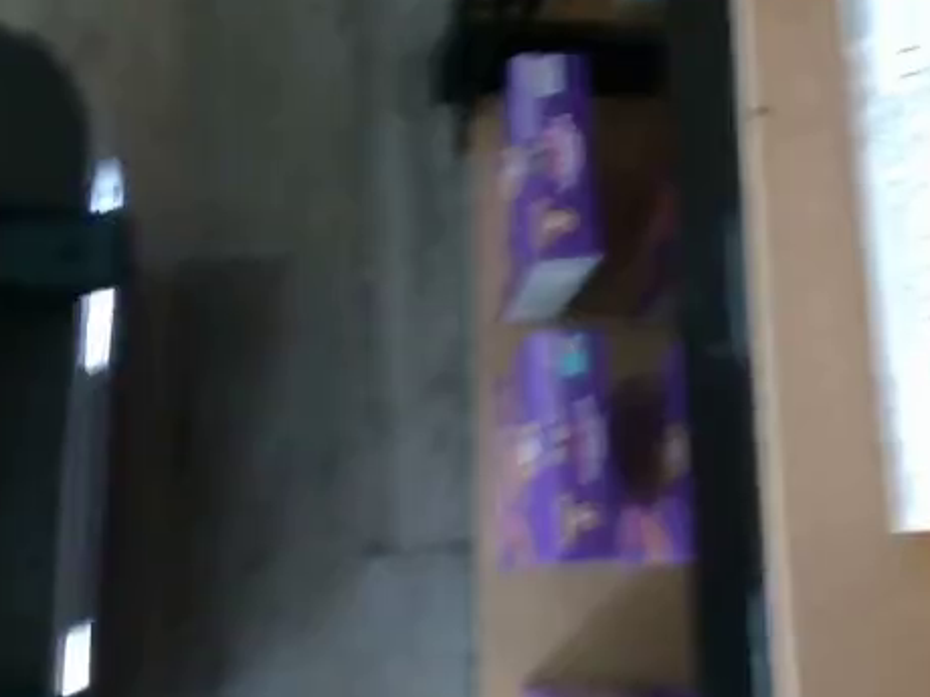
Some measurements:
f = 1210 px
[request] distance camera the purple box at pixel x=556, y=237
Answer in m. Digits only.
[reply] 0.770
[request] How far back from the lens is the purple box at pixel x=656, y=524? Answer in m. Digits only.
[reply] 0.827
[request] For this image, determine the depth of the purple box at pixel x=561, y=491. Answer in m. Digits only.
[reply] 0.731
